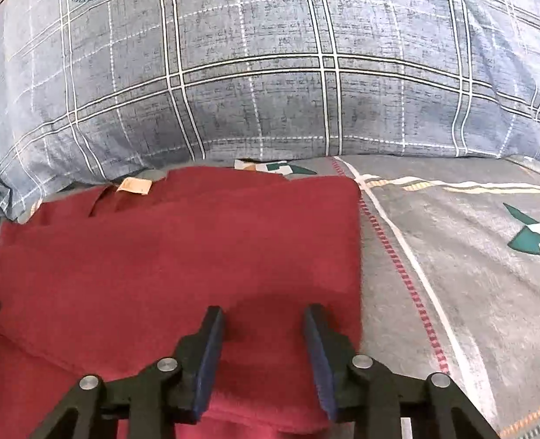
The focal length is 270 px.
For this image, determine the depth of pixel x=257, y=77. (in m) Return JSON.

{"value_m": 0.243}

For this image, determine the depth of pixel x=373, y=334. (in m) Return JSON.

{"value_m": 0.114}

For this image, determine the depth of pixel x=94, y=354. (in m) Return JSON.

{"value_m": 0.107}

For this image, determine the depth of pixel x=362, y=79. (in m) Return JSON.

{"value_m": 0.232}

